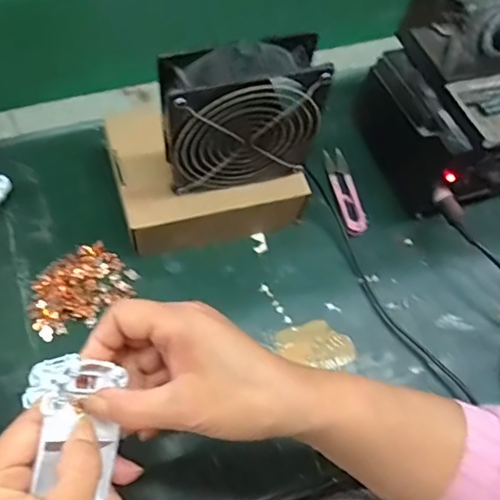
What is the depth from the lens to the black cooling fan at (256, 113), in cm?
40.0
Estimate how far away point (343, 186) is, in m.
0.508
